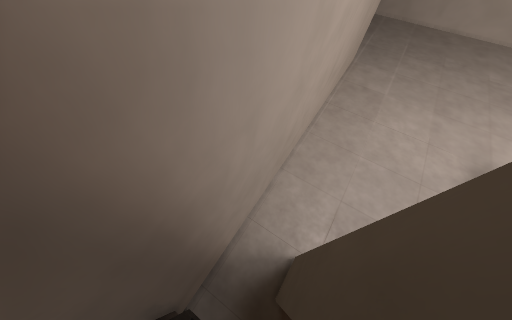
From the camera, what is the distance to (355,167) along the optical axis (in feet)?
6.302

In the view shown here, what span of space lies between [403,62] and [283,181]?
295.0 centimetres

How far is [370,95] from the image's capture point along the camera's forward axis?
2522 millimetres

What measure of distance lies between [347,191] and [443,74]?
2717 millimetres

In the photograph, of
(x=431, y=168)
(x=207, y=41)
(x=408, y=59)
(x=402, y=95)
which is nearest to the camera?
(x=207, y=41)

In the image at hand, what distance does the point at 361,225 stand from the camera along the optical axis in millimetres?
1614

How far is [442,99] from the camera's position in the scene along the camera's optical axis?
250.0 cm

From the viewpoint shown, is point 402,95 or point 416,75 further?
point 416,75

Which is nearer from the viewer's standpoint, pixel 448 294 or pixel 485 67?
pixel 448 294

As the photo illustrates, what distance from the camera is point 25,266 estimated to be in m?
0.274

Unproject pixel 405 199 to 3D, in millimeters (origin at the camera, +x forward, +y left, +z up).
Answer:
(1745, -1405, -371)

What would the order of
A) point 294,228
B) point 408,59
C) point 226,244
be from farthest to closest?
point 408,59 > point 294,228 > point 226,244

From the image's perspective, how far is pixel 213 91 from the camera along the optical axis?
44.6 centimetres

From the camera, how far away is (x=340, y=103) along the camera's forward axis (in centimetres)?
243.0

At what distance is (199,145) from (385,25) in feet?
15.953

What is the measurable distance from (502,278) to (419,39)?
4754mm

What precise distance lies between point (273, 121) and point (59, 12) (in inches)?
32.68

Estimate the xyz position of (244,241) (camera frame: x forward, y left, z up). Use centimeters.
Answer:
(153.2, 9.5, -67.3)

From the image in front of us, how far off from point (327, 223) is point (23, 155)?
1.754 metres

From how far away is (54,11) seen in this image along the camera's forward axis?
18.4cm

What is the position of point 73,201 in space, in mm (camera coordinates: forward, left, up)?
(288, 283, -64)

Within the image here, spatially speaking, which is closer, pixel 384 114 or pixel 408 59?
pixel 384 114

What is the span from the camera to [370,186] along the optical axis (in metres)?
1.810
